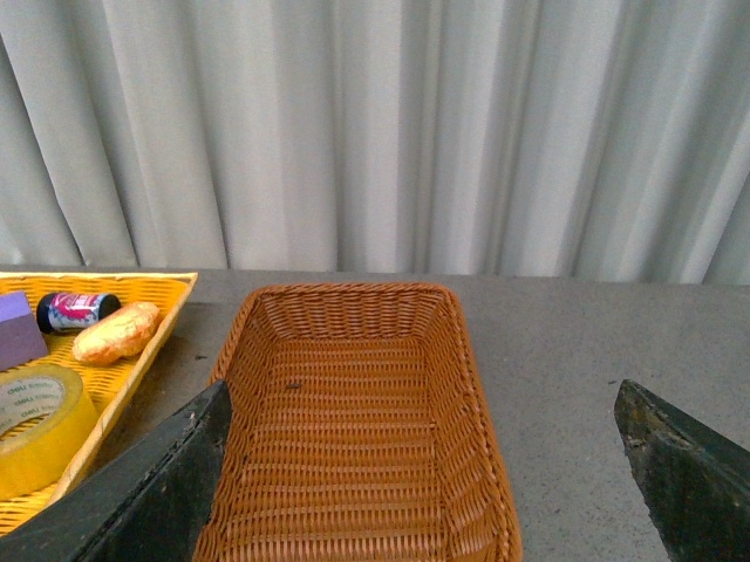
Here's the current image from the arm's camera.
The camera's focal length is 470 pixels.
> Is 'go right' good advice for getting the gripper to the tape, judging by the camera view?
no
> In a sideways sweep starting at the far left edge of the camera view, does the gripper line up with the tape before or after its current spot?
before
